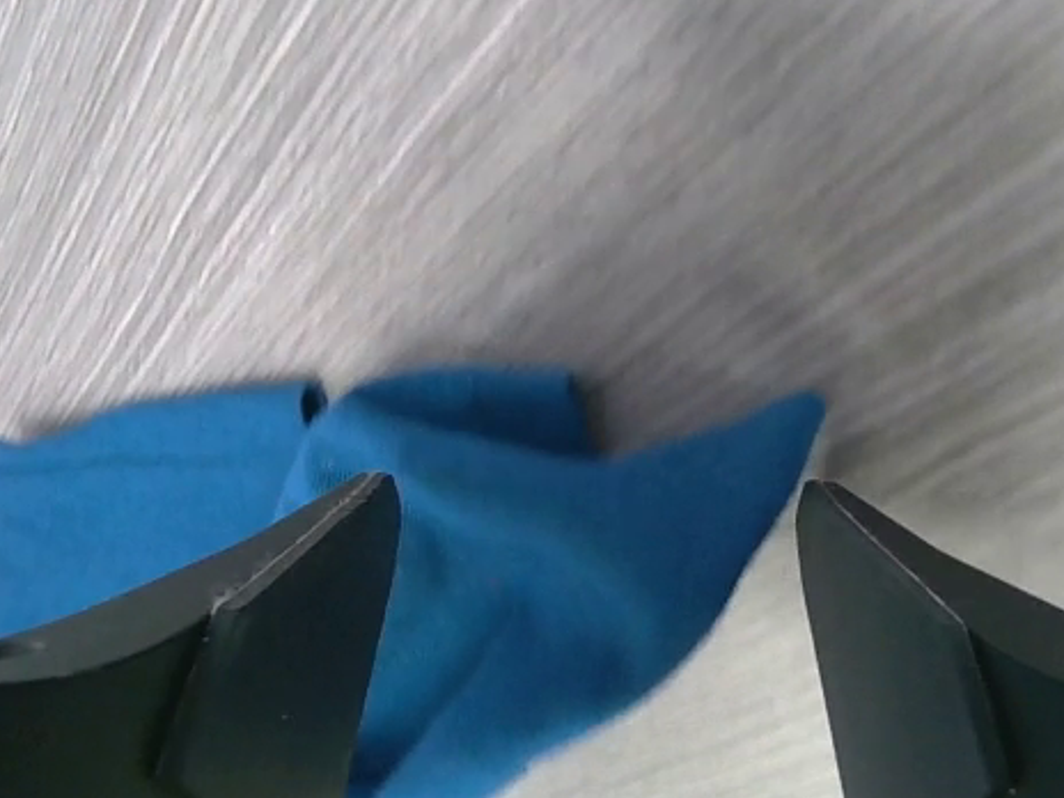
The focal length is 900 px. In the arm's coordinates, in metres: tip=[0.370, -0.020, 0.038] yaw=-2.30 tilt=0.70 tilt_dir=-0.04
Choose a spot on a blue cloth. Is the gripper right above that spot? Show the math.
Blue cloth: pixel (562, 572)
Spot straight below the gripper: (592, 501)
Gap right in the image: about -0.002 m
Gap up in the image: about -0.011 m
Image right, in the arm's axes = (cos(yaw), sin(yaw)) = (cos(-2.30), sin(-2.30)) = (-0.666, -0.746)
Image up, in the arm's axes = (-sin(yaw), cos(yaw)) = (0.746, -0.666)
Move = gap right * image right + gap up * image up = -0.002 * (-0.666, -0.746) + (-0.011) * (0.746, -0.666) = (-0.007, 0.009) m
Goal = tip + move = (0.370, -0.020) + (-0.007, 0.009) = (0.363, -0.011) m
Length of the move = sqrt((-0.007)^2 + 0.009^2) = 0.011 m
Lined up (within 0.02 m)? 0.011 < 0.02, so yes
